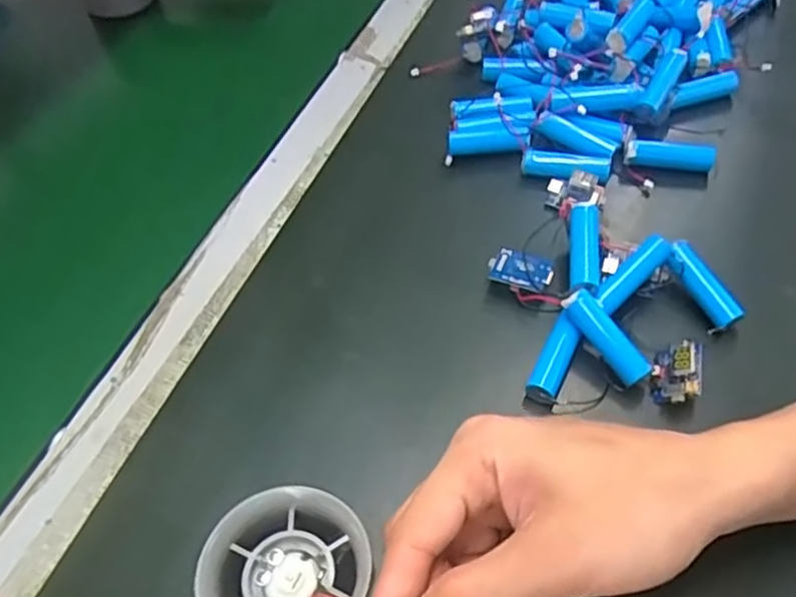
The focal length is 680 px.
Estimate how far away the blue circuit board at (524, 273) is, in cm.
35.1
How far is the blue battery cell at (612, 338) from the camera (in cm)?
32.0
